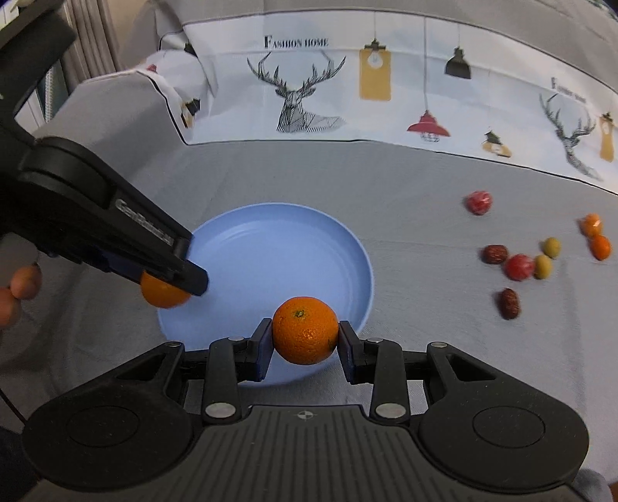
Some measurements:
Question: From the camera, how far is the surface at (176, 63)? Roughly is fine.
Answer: The camera is 42cm from the surface at (176, 63).

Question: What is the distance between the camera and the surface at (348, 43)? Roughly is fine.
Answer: 44cm from the camera.

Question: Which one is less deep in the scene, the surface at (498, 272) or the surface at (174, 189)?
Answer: The surface at (498, 272) is nearer the lens.

